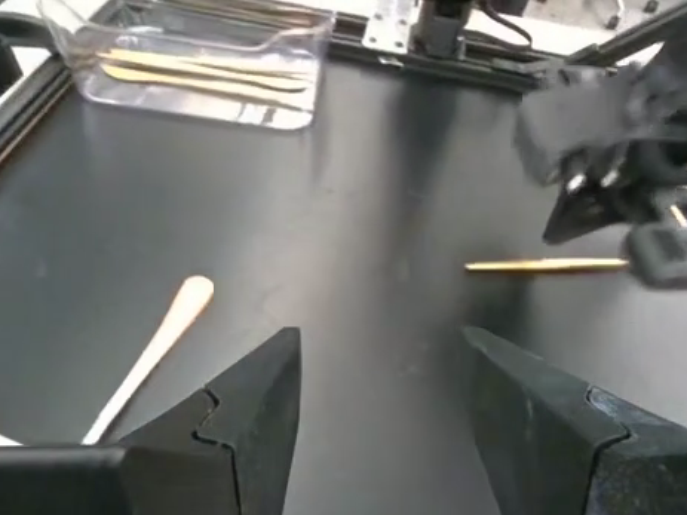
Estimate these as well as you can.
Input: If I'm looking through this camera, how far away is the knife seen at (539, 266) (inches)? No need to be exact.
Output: approx. 16in
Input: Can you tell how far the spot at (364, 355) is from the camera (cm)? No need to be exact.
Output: approx. 33cm
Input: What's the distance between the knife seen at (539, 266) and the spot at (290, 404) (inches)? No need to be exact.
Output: approx. 14in
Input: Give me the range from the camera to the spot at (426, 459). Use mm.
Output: approx. 294mm
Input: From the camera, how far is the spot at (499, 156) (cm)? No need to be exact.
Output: approx. 48cm
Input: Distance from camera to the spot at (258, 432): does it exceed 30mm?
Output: yep
